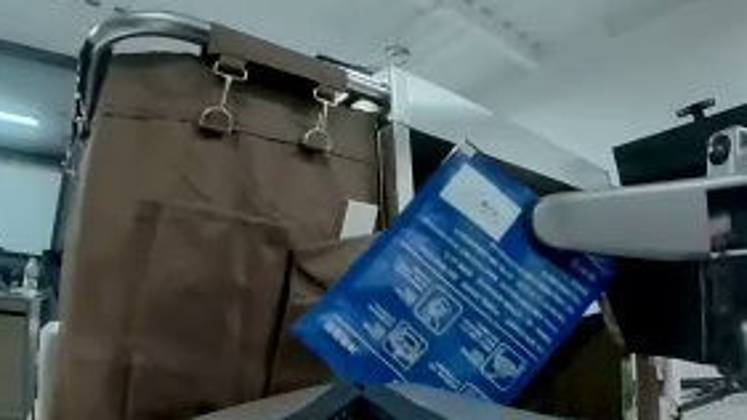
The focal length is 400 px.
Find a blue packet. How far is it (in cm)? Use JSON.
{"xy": [455, 301], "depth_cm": 17.2}
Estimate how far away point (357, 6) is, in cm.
294.8
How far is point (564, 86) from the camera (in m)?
3.341
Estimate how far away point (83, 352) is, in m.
0.256
